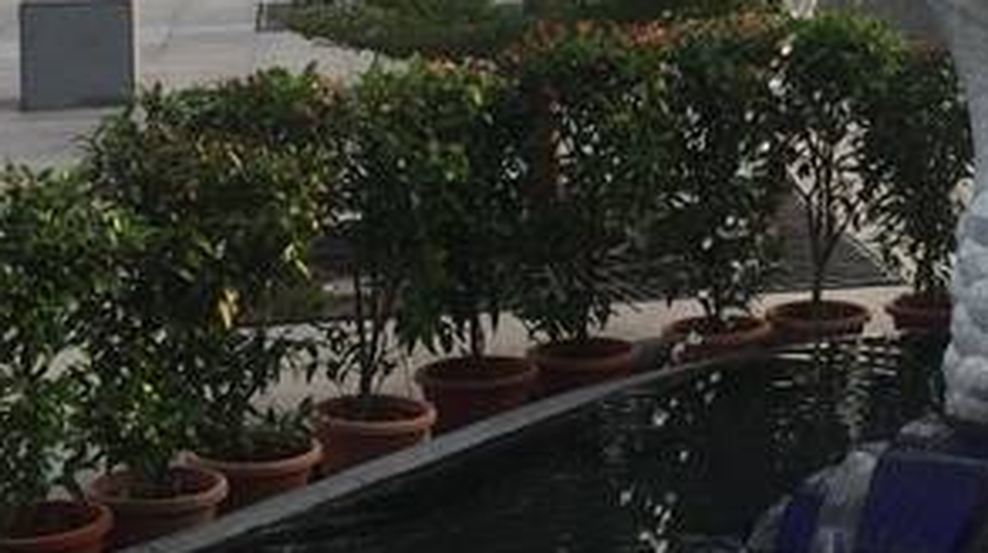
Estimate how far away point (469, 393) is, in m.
6.45
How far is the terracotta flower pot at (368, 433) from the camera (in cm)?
603.5
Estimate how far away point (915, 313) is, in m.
7.16
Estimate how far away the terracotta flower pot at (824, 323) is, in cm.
719.1
